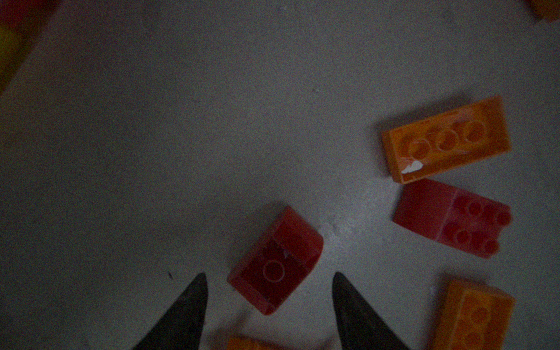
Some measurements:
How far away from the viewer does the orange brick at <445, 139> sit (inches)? 4.6
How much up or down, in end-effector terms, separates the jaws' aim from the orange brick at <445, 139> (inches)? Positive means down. -2.0
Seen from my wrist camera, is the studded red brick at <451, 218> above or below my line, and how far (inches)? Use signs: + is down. -0.5
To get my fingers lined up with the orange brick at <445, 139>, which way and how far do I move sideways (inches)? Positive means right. 4.2
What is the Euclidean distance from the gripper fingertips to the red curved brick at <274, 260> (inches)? 0.8
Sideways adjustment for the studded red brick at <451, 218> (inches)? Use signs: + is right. 4.2
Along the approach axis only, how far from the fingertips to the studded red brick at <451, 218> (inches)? 1.1
